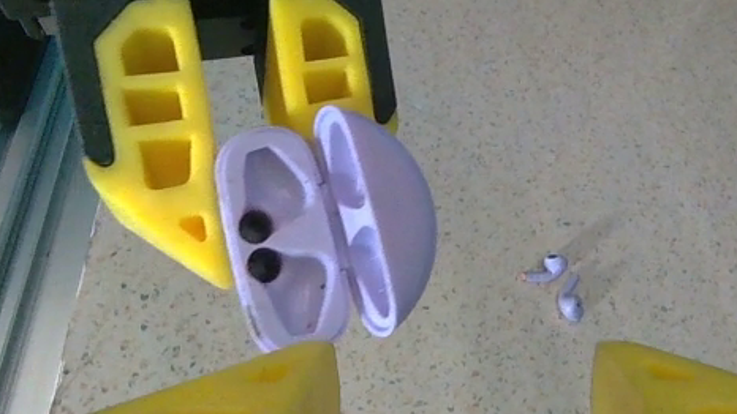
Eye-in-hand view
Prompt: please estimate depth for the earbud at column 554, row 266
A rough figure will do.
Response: Roughly 401 mm.

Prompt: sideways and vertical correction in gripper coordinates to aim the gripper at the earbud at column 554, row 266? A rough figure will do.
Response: The sideways and vertical offset from the gripper's axis to the earbud at column 554, row 266 is 61 mm to the right and 177 mm down.

